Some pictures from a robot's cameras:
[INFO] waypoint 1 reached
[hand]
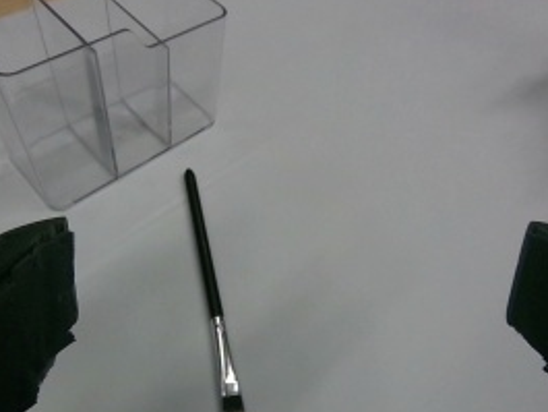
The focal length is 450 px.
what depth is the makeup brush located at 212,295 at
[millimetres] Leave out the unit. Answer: 245
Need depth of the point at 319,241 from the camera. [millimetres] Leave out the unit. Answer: 281
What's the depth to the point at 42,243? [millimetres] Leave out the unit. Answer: 75
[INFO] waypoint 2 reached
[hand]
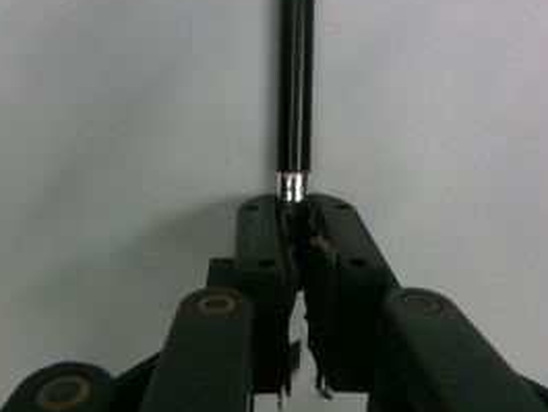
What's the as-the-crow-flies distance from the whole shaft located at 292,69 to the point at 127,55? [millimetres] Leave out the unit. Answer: 36
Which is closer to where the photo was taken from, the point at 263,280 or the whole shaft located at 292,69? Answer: point at 263,280
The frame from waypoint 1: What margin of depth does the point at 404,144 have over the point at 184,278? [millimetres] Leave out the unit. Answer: 93
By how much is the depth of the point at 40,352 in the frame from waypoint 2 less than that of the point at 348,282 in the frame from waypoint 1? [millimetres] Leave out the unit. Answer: 163
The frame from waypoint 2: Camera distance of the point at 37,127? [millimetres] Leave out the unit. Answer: 98
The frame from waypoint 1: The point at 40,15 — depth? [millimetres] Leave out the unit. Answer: 234
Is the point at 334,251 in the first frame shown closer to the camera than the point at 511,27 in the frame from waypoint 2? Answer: no
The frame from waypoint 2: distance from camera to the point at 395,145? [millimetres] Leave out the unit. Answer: 106
